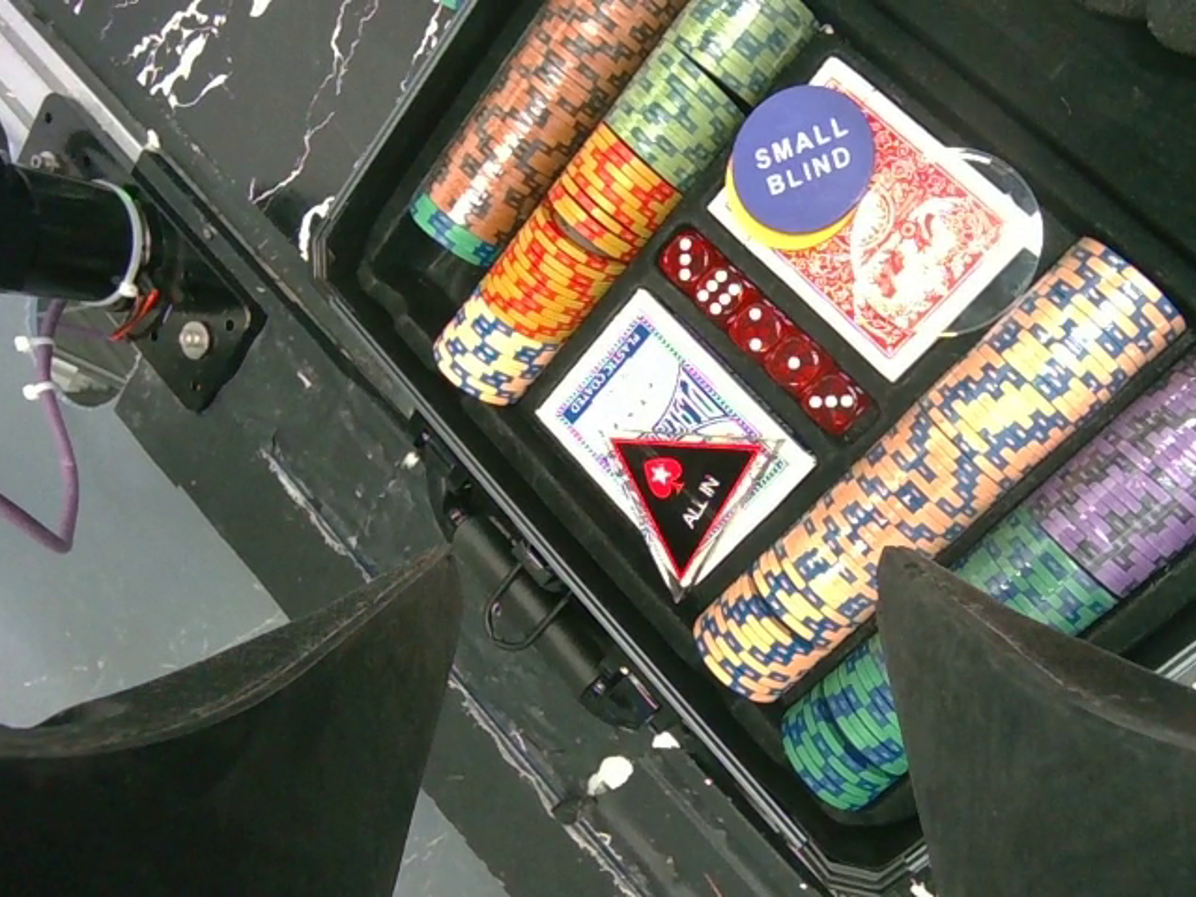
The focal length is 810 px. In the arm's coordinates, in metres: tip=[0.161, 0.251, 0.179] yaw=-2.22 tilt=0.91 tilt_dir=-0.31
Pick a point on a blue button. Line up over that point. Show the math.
Blue button: at (806, 156)
Where the gripper would land: (818, 501)
Offset right in the picture ≈ -0.004 m
Offset up in the picture ≈ 0.113 m
Picture right, in the arm's axes = (cos(yaw), sin(yaw)) = (cos(-2.22), sin(-2.22)) = (-0.605, -0.797)
Picture up, in the arm's axes = (-sin(yaw), cos(yaw)) = (0.797, -0.605)
Move = offset right × picture right + offset up × picture up = -0.004 × (-0.605, -0.797) + 0.113 × (0.797, -0.605) = (0.092, -0.065) m
New position = tip + move = (0.161, 0.251) + (0.092, -0.065) = (0.253, 0.186) m
Distance to move = √(0.092² + (-0.065)²) = 0.113 m
Already lined up (within 0.02 m)? 0.113 ≥ 0.02, so no
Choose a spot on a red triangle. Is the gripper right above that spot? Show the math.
Red triangle: at (686, 494)
Where the gripper would land: (818, 501)
Offset right in the picture ≈ -0.048 m
Offset up in the picture ≈ 0.001 m
Picture right, in the arm's axes = (cos(yaw), sin(yaw)) = (cos(-2.22), sin(-2.22)) = (-0.605, -0.797)
Picture up, in the arm's axes = (-sin(yaw), cos(yaw)) = (0.797, -0.605)
Move = offset right × picture right + offset up × picture up = -0.048 × (-0.605, -0.797) + 0.001 × (0.797, -0.605) = (0.030, 0.038) m
New position = tip + move = (0.161, 0.251) + (0.030, 0.038) = (0.191, 0.289) m
Distance to move = √(0.030² + 0.038²) = 0.048 m
Lined up (within 0.02 m)? 0.048 ≥ 0.02, so no
